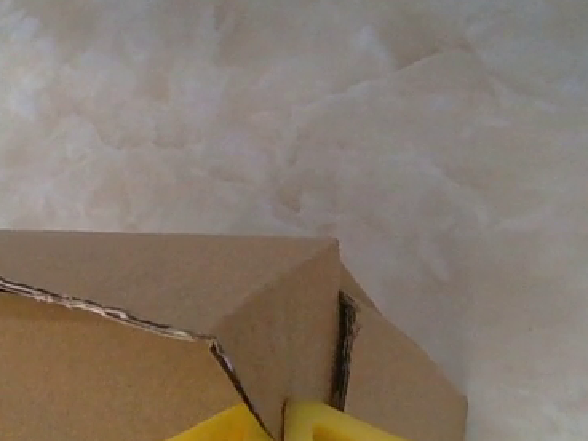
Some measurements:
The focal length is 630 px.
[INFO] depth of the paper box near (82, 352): 128 millimeters.
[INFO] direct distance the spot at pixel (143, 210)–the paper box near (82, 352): 186 millimeters.
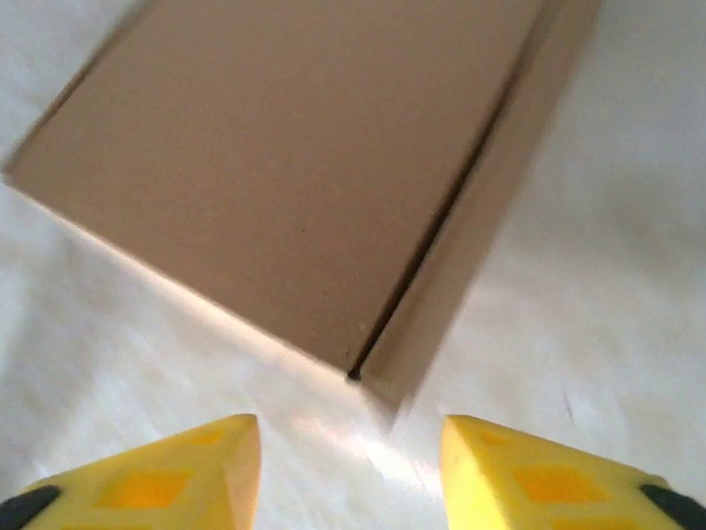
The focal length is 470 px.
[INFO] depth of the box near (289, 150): 119 millimeters.
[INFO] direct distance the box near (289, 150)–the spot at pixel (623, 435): 153 millimeters.
